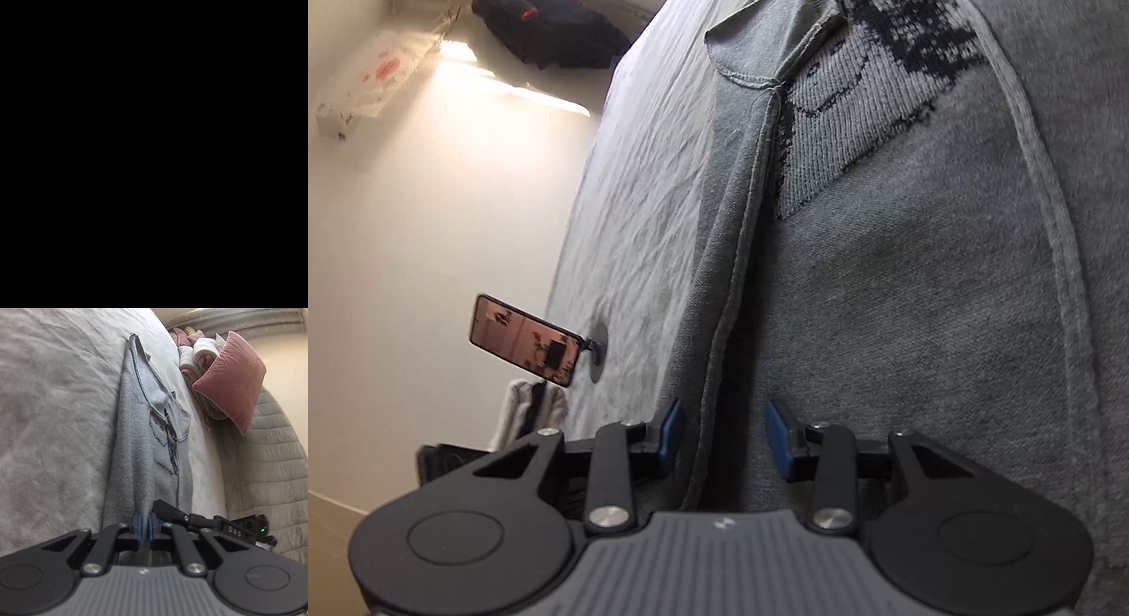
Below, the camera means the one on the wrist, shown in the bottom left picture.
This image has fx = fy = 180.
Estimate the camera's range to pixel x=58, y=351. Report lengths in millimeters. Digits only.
155
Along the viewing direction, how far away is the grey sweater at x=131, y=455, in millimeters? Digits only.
205
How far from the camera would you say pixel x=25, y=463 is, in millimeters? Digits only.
105
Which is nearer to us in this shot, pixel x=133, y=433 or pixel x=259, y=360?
pixel x=133, y=433
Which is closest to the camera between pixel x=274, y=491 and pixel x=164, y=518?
pixel x=164, y=518
